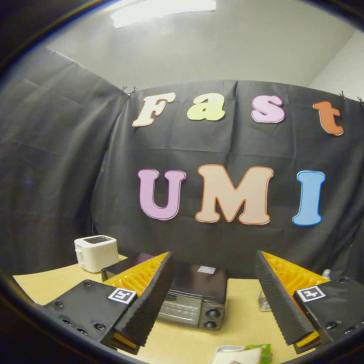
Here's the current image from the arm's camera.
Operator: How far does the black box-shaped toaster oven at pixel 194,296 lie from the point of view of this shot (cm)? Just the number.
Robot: 30.0
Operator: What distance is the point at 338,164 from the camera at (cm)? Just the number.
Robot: 54.9
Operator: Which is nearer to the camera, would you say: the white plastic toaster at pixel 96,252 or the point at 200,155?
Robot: white plastic toaster at pixel 96,252
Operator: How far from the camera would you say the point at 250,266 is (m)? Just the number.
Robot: 0.651
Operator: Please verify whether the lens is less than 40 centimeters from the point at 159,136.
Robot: no
